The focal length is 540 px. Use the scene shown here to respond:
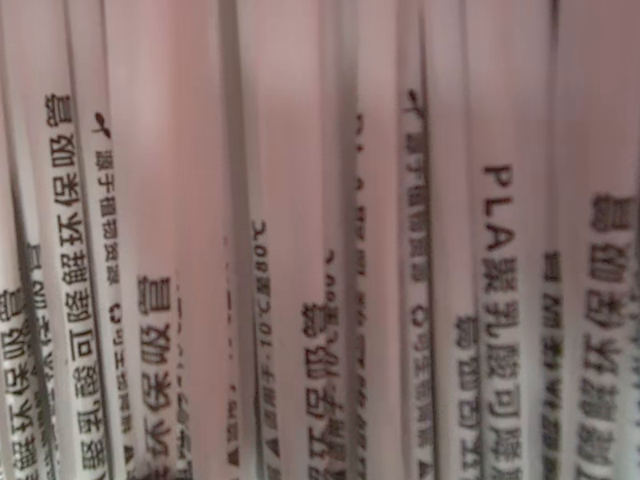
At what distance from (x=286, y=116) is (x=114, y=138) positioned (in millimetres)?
31

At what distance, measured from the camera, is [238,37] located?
0.10 metres

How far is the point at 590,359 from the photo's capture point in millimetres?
111

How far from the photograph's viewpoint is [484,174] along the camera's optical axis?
4.17 inches

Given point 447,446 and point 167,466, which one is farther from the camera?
point 447,446

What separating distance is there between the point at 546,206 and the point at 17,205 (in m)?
0.10

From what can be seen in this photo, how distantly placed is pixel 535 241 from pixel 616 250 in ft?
0.04

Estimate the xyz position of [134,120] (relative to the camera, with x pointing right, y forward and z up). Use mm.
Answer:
(-30, 82, 18)

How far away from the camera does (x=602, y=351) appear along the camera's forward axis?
0.11 metres

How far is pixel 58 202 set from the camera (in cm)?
10.0

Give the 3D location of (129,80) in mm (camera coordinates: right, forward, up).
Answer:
(-31, 81, 24)

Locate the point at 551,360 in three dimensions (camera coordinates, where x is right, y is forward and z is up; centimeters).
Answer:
(3.8, 11.3, -2.0)

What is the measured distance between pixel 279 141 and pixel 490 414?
0.06m

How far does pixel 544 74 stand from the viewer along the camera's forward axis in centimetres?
10.4

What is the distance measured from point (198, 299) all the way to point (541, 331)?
0.06 metres

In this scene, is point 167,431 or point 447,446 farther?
point 447,446

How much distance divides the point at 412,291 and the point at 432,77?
0.04 m

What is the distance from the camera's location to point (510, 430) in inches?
4.44

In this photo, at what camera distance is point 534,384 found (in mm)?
113

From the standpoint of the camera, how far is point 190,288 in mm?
97
